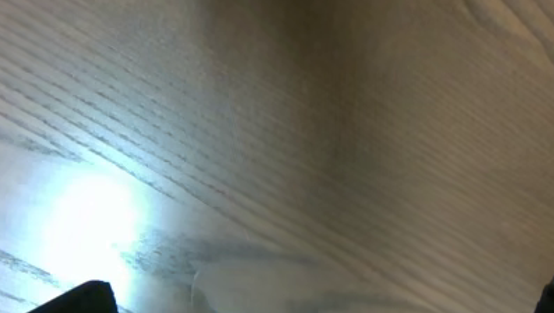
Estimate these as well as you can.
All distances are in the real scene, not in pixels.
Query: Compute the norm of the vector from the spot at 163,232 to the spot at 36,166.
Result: 7.4cm
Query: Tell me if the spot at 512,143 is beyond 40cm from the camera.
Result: no
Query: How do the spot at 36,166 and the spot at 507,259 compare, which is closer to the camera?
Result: the spot at 36,166
